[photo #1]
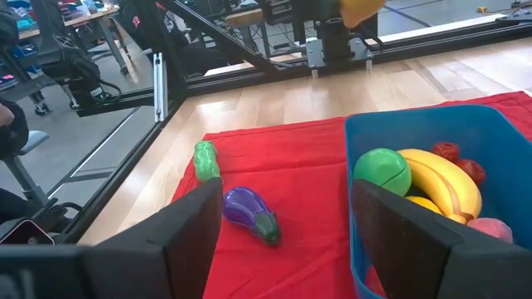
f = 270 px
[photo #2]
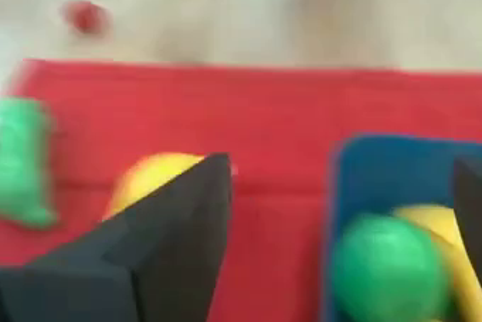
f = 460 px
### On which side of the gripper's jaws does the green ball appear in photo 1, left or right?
Right.

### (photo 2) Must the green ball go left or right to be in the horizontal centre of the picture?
Left.

